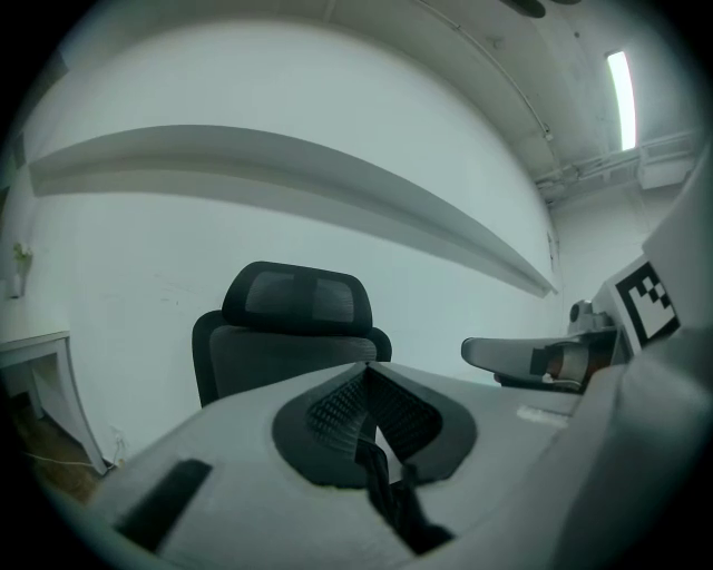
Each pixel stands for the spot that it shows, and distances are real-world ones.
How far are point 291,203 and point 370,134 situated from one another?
347mm

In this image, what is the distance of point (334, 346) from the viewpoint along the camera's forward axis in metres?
0.455

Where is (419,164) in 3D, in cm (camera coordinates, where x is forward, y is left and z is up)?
(50.9, -21.7, 42.9)

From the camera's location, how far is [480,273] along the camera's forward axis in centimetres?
88.5

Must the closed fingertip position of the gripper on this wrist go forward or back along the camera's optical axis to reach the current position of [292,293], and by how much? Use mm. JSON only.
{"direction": "forward", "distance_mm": 321}

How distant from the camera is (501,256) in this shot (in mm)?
942

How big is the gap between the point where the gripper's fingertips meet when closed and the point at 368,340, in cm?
39.9

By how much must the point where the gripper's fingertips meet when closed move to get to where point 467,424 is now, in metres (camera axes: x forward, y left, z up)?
(-0.067, -0.031, 0.003)

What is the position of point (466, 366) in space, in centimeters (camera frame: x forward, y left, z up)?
(79.4, -60.3, -46.9)

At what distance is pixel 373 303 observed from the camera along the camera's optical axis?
1.955ft

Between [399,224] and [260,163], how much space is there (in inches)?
22.35

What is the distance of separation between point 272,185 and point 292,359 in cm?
54.6

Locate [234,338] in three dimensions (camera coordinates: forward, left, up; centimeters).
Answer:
(36.1, 31.6, -14.2)

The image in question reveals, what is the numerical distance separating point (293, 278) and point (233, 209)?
308 millimetres

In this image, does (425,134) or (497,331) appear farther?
(497,331)

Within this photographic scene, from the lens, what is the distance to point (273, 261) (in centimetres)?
47.5

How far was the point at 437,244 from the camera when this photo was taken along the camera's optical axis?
0.742 m

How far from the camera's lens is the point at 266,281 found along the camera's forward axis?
398mm

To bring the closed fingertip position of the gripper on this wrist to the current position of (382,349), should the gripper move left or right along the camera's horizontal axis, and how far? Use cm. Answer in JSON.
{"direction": "right", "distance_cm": 6.4}

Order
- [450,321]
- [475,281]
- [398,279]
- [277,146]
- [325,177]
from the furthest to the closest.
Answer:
[475,281], [450,321], [398,279], [325,177], [277,146]

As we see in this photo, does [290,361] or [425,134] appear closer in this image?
[290,361]

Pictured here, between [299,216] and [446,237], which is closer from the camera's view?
[299,216]

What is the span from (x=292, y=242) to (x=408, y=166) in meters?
0.459

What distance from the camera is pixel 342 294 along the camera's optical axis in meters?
0.456

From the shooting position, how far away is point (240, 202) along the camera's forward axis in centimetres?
43.9

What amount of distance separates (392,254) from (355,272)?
17.2 cm

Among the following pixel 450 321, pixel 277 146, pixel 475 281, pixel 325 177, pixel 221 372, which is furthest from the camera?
pixel 475 281
